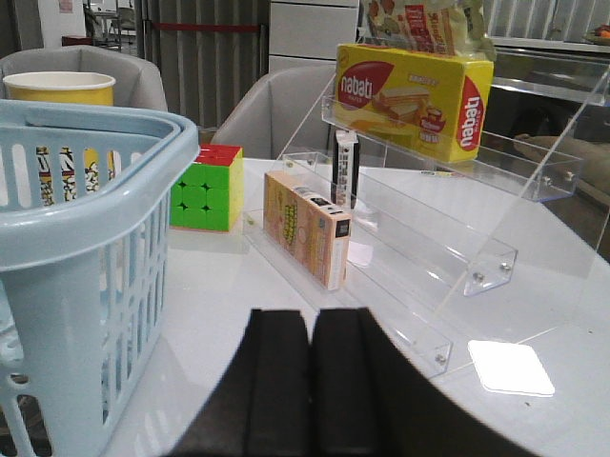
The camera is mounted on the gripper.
pixel [28, 296] z distance from camera (centimetres):
21
depth to pixel [402, 424] (centimetres):
7
pixel [66, 216] depth (from camera) (centimetres):
19
pixel [90, 367] depth (from camera) (centimetres):
25
pixel [334, 213] camera distance (centimetres):
46
distance camera to pixel [294, 79] (centimetres):
107
viewer distance to pixel [251, 145] (centimetres):
104
true distance pixel [402, 424] to pixel [66, 216] (centimetres):
17
